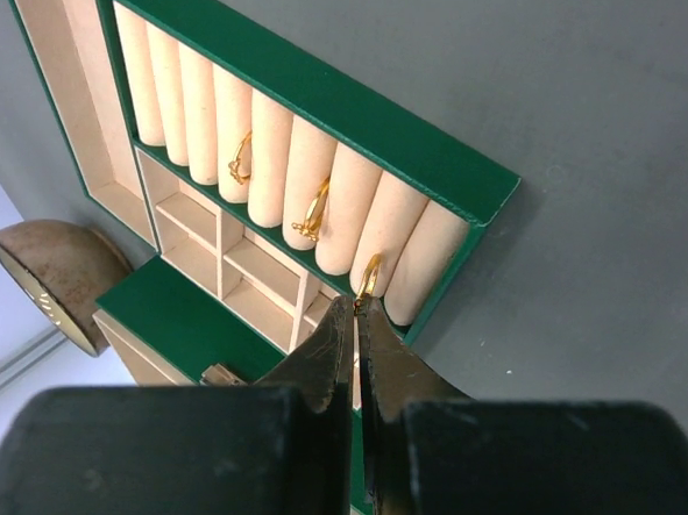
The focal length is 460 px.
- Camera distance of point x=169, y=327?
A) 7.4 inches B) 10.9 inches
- B)
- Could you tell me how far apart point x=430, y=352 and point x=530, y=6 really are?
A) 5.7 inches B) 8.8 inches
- A)
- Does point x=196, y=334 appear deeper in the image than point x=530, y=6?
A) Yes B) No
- A)
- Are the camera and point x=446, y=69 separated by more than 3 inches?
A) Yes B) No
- A)
